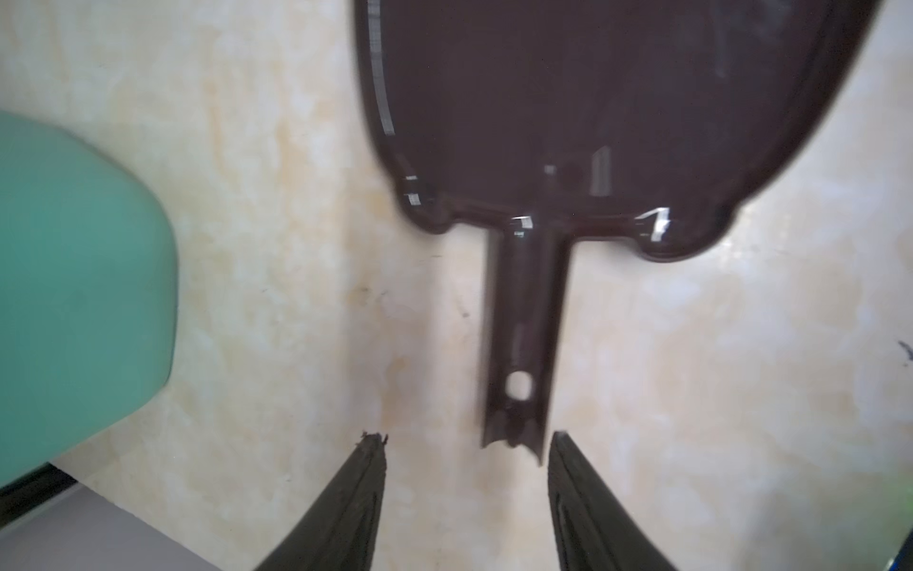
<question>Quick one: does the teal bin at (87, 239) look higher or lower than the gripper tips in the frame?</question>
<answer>higher</answer>
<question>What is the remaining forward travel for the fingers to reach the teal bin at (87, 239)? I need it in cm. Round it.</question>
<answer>11 centimetres</answer>
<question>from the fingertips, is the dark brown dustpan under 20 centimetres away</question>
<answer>yes</answer>
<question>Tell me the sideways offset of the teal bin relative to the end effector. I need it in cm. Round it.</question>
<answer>left by 20 centimetres</answer>
